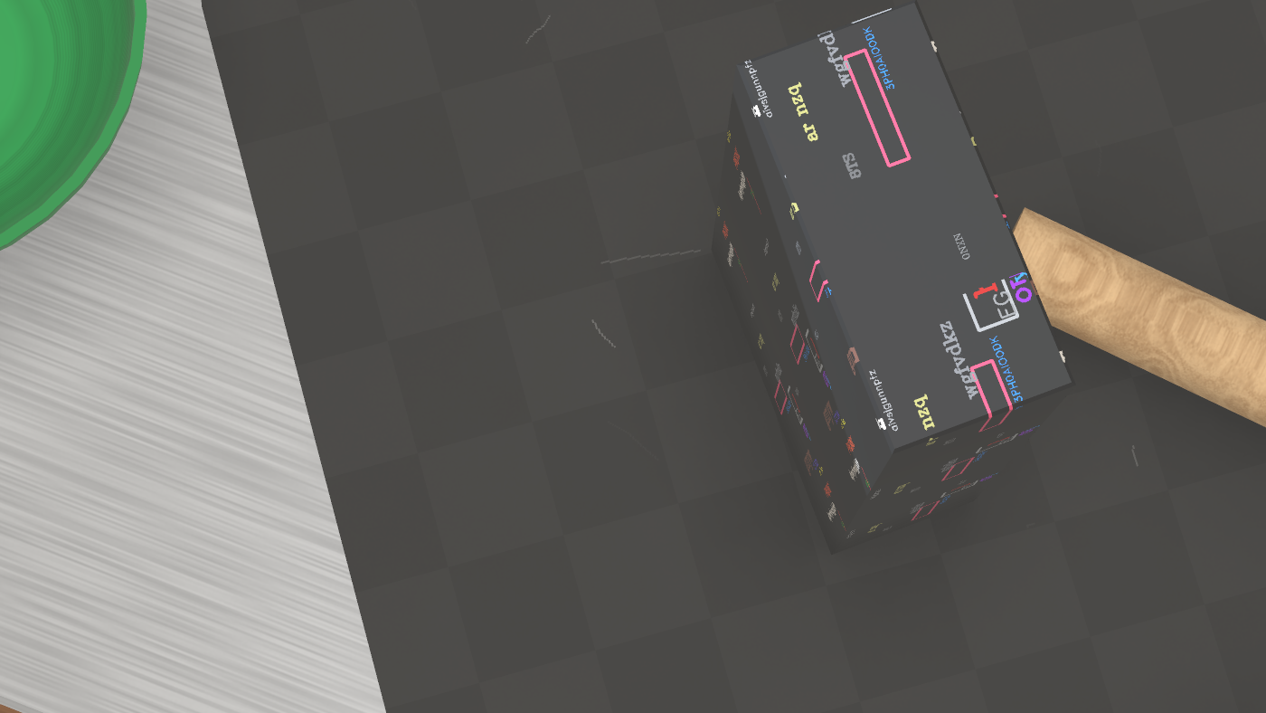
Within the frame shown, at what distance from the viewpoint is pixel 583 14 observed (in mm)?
752

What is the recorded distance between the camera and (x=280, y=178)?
74.3 centimetres

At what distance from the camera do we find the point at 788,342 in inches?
25.76

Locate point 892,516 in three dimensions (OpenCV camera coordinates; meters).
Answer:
(0.063, 0.039, 0.685)

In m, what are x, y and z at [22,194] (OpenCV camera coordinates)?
(-0.158, -0.042, 0.728)

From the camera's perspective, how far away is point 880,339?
0.56 m

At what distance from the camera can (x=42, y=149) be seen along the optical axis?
735mm

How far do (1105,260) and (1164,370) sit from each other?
0.105 ft

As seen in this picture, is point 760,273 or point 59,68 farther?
point 59,68

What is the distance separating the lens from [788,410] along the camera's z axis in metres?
0.70

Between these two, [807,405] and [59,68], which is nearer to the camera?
[807,405]

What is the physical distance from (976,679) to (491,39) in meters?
0.21

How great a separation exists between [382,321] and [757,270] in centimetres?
12.1

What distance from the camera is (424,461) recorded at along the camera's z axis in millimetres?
729

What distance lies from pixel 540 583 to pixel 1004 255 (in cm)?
20.1

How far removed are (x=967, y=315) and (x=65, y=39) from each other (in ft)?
0.95

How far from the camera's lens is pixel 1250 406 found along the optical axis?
2.339 ft

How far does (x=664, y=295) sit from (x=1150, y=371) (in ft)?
0.42

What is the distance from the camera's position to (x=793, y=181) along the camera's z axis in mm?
570

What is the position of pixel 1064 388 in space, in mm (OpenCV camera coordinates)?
(86, 6, 562)

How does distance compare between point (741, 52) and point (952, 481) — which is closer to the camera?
point (952, 481)
